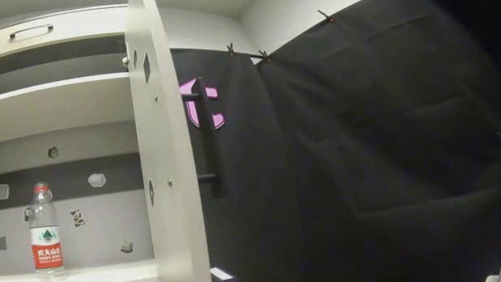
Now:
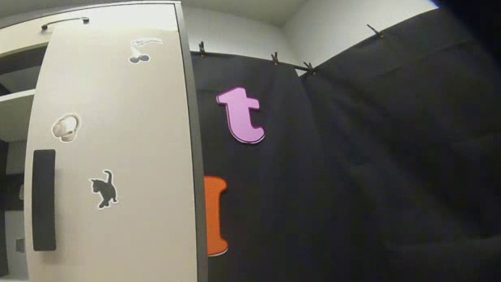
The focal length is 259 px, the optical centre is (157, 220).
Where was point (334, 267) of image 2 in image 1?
[307, 239]
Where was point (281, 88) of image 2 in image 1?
[237, 76]
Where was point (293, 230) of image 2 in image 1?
[261, 207]
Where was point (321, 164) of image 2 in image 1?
[281, 144]
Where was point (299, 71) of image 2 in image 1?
[254, 59]
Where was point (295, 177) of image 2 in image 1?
[256, 158]
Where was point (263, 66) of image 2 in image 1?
[219, 57]
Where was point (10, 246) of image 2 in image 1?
out of view
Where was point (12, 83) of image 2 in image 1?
out of view
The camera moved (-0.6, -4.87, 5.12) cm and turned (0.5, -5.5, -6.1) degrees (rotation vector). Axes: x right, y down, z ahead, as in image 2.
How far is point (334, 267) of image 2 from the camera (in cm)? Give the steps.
In image 1: (307, 239)
Lens distortion: too large to triangulate
Depth by eye ≈ 97.2 cm
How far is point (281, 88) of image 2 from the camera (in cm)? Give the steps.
In image 1: (237, 76)
Lens distortion: too large to triangulate
Depth by eye ≈ 101.9 cm
